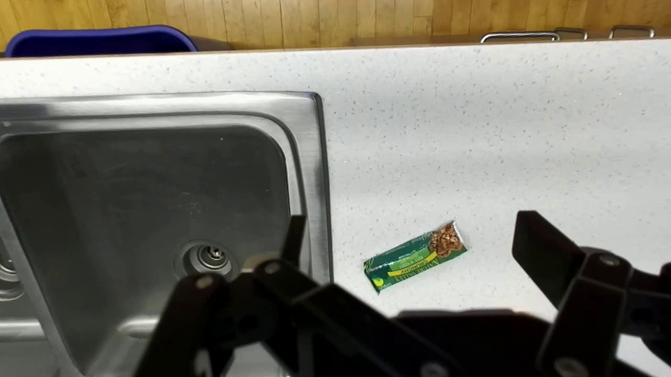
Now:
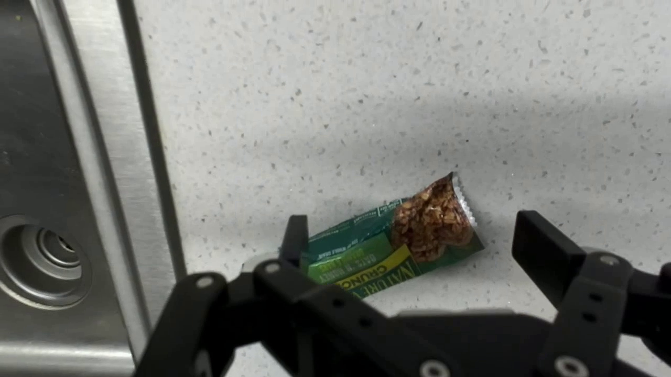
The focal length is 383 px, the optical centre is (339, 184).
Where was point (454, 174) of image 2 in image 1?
[453, 221]
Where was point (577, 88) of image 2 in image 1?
[501, 187]
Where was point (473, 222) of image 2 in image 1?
[462, 241]
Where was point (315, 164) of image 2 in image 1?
[395, 218]
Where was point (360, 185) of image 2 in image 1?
[414, 226]
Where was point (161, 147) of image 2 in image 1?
[330, 214]
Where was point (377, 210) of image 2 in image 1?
[421, 236]
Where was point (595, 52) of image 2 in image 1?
[506, 174]
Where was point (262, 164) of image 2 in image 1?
[372, 219]
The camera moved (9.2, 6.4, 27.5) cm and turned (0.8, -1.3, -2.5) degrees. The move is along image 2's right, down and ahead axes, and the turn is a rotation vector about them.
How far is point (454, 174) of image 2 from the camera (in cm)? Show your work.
Same point in image 1: (453, 221)
Lens distortion: small
With the camera's turn undone = (453, 221) rotated by (-0.8, 1.3, 2.5) degrees = (461, 232)
Disparity in y = 232 - 174 = 58 px
Pixels from centre = 232 - 184 = 48 px
Depth = (focal length * move down - pixels from centre * move ahead) / disparity = (383 * 6.4 - 48 * 27.5) / 58 = (2451.2 - 1320) / 58 = 1131.2 / 58 = 19.5 cm
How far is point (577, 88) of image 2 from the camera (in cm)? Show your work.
Same point in image 1: (501, 187)
Lens distortion: small
With the camera's turn undone = (501, 187) rotated by (-0.8, 1.3, 2.5) degrees = (511, 200)
Disparity in y = 200 - 88 = 112 px
Pixels from centre = 200 - 184 = 16 px
Depth = (focal length * move down - pixels from centre * move ahead) / disparity = (383 * 6.4 - 16 * 27.5) / 112 = (2451.2 - 440) / 112 = 2011.2 / 112 = 18.0 cm
